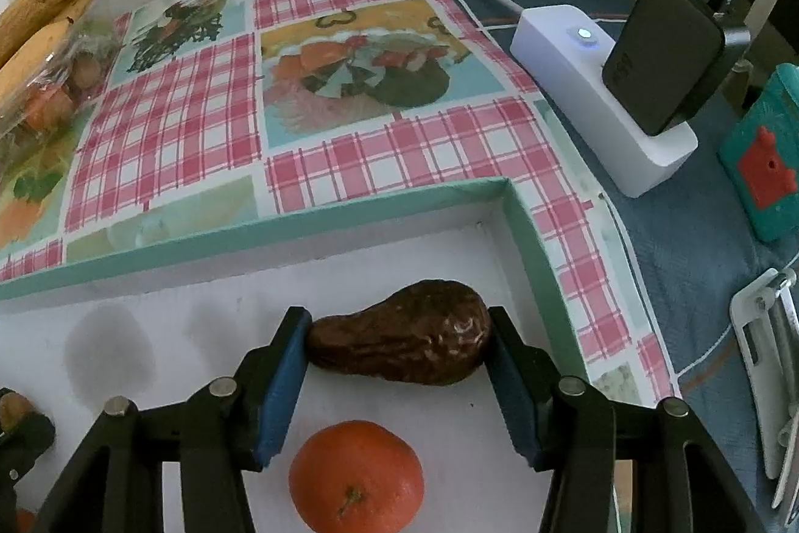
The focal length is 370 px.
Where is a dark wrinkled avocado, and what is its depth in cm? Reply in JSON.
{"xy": [427, 332], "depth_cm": 9.7}
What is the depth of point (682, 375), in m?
0.114
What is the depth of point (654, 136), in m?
0.133
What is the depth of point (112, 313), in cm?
12.5
